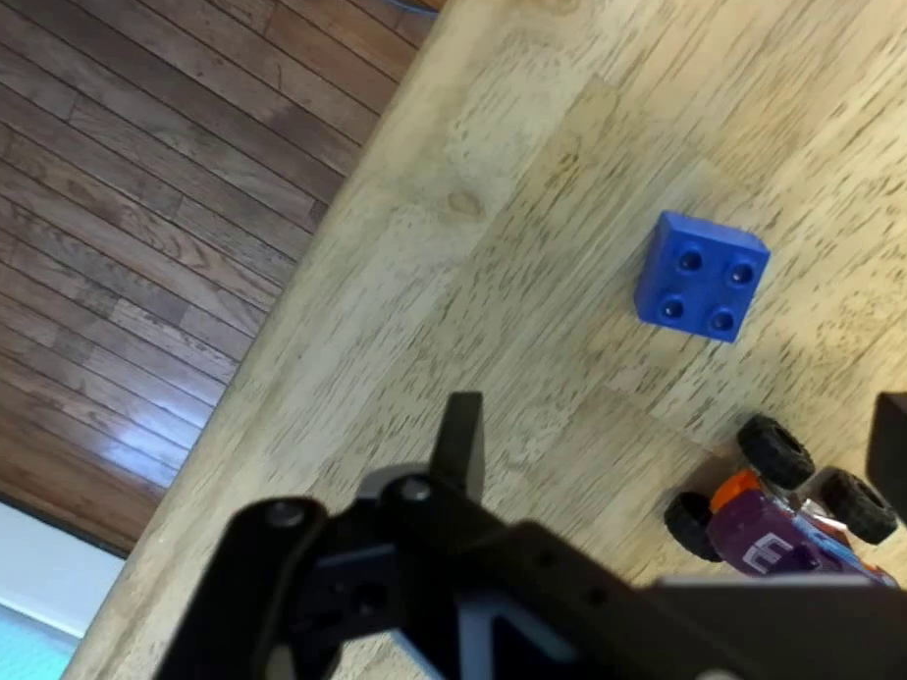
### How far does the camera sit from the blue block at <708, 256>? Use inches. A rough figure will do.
8 inches

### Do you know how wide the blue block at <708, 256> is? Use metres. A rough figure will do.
0.03 metres

